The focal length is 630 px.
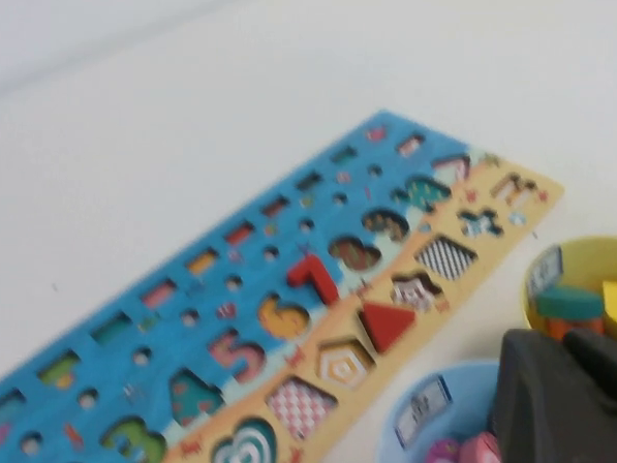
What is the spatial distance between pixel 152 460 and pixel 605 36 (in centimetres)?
61.7

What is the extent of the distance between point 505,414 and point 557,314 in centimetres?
27.0

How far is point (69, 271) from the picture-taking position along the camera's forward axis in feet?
1.515

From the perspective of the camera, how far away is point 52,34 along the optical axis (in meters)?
0.685

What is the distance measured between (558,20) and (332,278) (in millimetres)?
471

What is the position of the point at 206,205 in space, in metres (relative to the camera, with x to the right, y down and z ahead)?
(-0.082, -0.021, 0.506)

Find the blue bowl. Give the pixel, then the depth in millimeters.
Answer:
(398, 455), 306 millimeters

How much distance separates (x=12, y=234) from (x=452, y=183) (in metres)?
0.347

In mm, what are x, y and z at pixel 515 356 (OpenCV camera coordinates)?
(35, 21, 106)

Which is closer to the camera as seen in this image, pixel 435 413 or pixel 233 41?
pixel 435 413

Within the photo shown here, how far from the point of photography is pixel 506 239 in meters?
0.448

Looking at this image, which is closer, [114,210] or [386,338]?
[386,338]

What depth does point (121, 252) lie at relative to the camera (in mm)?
473

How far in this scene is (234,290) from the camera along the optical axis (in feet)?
1.415

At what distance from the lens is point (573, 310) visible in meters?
0.354

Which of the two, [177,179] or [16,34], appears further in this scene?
[16,34]

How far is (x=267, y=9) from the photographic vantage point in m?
0.800

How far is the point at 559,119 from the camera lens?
1.829 ft
